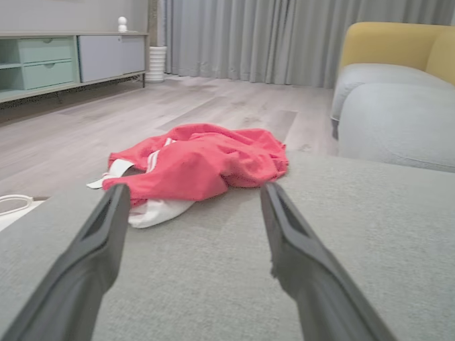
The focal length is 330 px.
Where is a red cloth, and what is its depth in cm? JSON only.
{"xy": [218, 158], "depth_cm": 33.4}
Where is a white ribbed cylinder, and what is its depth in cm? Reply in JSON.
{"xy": [156, 50], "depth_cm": 330.7}
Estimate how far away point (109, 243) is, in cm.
7.9
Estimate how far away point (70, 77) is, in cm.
224.4
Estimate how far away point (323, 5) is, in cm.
336.4
